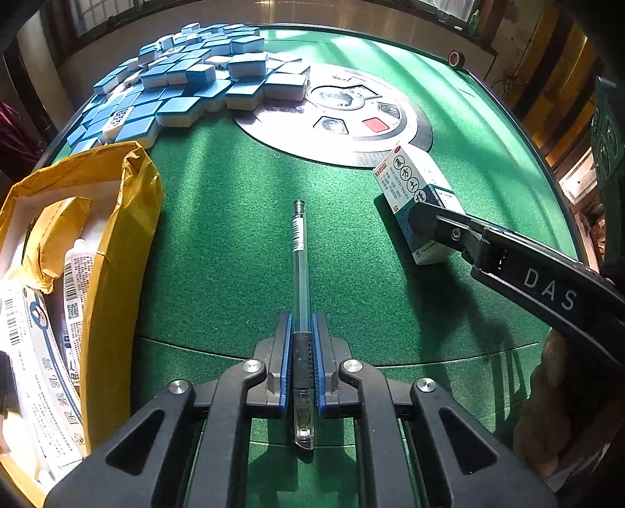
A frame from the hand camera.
**Question:** I'd like to know the distance between the surface at <313, 241> and the surface at <372, 269>.
**Answer:** 42 mm

**Question:** I'd like to know the distance between the surface at <246, 134> and the surface at <474, 94>.
**Answer:** 500 mm

**Question:** I'd like to know the distance between the surface at <238, 371> and the surface at <311, 264>.
**Answer:** 84 mm

